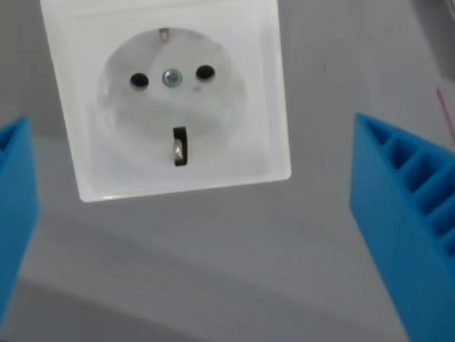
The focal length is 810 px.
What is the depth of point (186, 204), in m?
0.282
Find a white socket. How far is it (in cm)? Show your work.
Pixel: (164, 39)
Edges: (58, 83), (280, 55)
Apparent span = √((280 - 58)² + (83 - 55)²) = 224 px
Physical span ≈ 5.9 cm
Distance from the camera = focal length · physical span / apparent span = 810 · 5.9 / 224 = 21.3 cm
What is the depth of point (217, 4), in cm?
20.4
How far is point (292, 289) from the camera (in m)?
0.296
